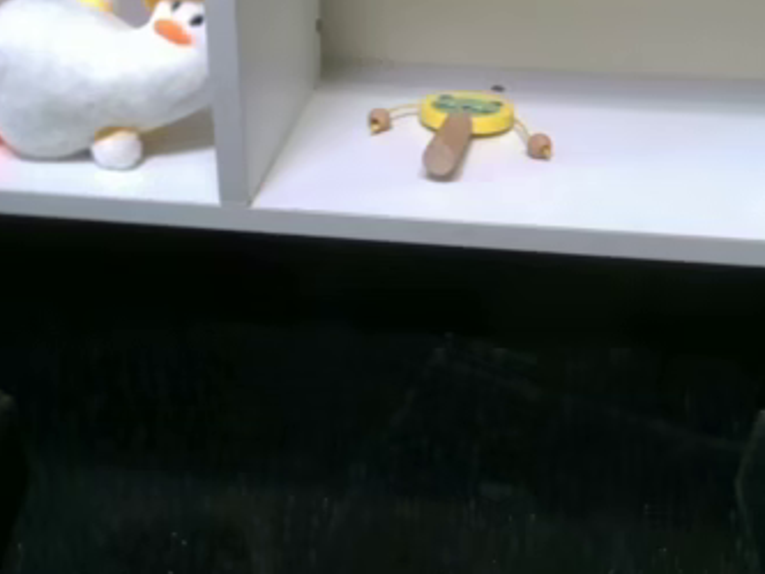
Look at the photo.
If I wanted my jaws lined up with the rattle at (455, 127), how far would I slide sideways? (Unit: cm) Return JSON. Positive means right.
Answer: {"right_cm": 2.9}
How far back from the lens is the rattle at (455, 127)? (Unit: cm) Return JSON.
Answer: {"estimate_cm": 37.8}
